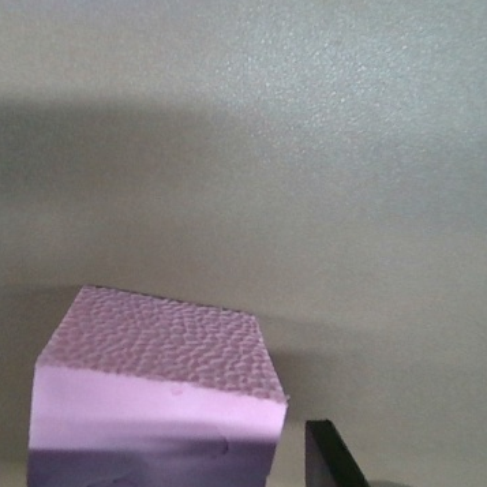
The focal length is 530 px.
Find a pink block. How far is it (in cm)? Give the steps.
Position in the image: (160, 399)
Edge pixels: (32, 422), (275, 444)
Size in the image = √((275 - 32)² + (444 - 422)²) = 244 px
Real size ≈ 5.8 cm
Distance from the camera = focal length · real size / size in the image = 530 · 5.8 / 244 = 12.6 cm
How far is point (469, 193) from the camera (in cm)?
17.0
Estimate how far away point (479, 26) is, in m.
0.159
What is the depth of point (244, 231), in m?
0.174
